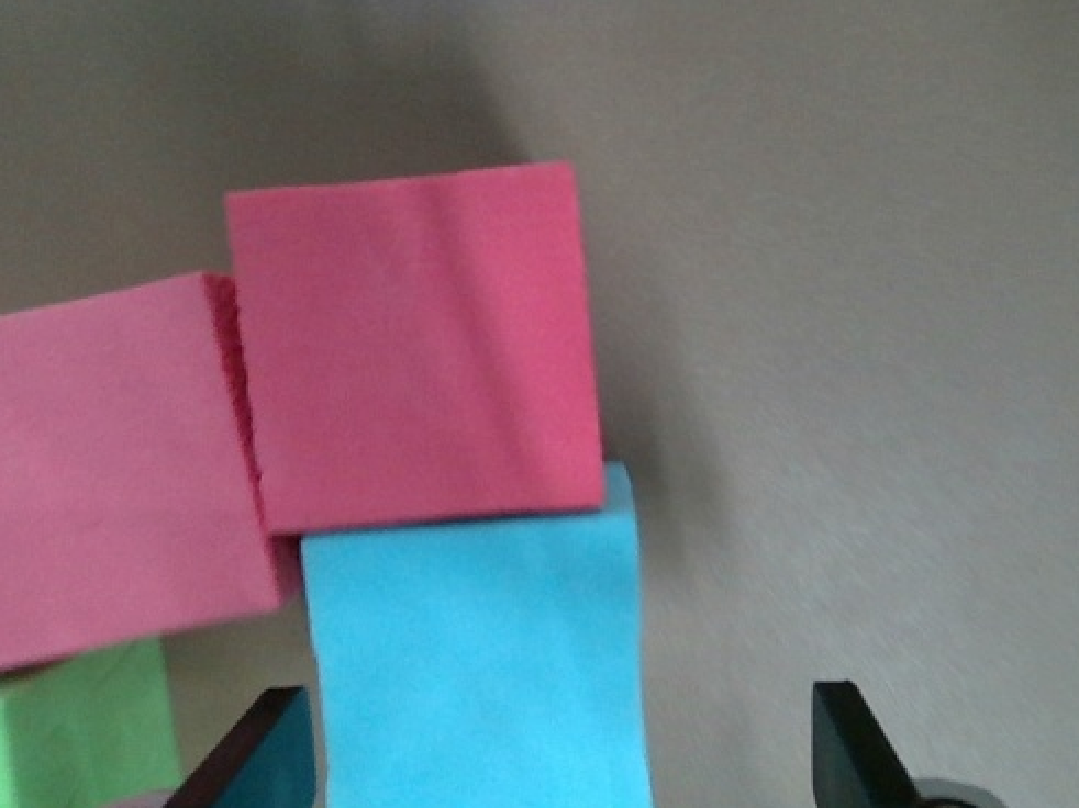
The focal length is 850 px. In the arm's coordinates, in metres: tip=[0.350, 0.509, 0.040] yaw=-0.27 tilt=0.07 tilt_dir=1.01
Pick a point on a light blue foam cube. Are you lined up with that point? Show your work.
Light blue foam cube: pixel (482, 690)
Going straight down, the gripper lands at: (564, 694)
Offset right in the picture ≈ -0.013 m
Offset up in the picture ≈ 0.007 m
Picture right, in the arm's axes = (cos(yaw), sin(yaw)) = (cos(-0.27), sin(-0.27)) = (0.964, -0.267)
Picture up, in the arm's axes = (-sin(yaw), cos(yaw)) = (0.267, 0.964)
Move = offset right × picture right + offset up × picture up = -0.013 × (0.964, -0.267) + 0.007 × (0.267, 0.964) = (-0.011, 0.010) m
New position = tip + move = (0.350, 0.509) + (-0.011, 0.010) = (0.339, 0.519) m
Distance to move = √((-0.011)² + 0.010²) = 0.015 m
Lined up (within 0.02 m)? 0.015 < 0.02, so yes
